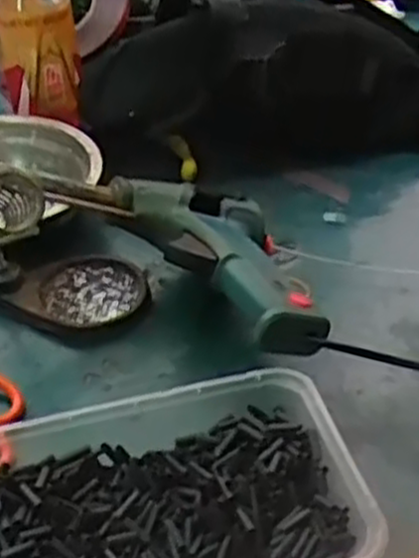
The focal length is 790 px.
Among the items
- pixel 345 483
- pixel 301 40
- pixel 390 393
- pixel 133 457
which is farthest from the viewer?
pixel 301 40

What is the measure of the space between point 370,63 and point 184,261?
20.6 cm

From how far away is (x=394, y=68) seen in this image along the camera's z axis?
1.755 ft

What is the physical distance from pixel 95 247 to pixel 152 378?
0.114m

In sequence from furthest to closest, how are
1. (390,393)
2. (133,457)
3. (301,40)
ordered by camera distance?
(301,40), (390,393), (133,457)

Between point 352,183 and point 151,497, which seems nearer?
point 151,497

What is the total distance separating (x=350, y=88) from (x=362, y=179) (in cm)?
6.2

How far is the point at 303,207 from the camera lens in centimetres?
53.0

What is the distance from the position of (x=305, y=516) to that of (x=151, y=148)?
314mm

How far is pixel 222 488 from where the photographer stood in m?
0.348

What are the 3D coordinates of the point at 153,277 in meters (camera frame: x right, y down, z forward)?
(-0.034, 0.000, 0.490)

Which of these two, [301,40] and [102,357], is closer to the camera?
[102,357]

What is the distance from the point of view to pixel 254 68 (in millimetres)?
558

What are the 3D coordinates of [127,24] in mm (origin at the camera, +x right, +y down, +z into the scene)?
(-68, -213, 692)

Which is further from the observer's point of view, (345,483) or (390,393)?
(390,393)

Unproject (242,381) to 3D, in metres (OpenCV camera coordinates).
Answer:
(0.016, 0.049, 0.375)

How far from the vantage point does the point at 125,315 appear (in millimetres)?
458

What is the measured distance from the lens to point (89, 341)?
0.449 meters

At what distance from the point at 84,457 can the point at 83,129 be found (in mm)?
257

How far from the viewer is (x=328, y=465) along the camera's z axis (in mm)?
343

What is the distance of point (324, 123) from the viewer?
58.0cm

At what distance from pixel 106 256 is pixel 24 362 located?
90mm

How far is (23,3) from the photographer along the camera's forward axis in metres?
0.586
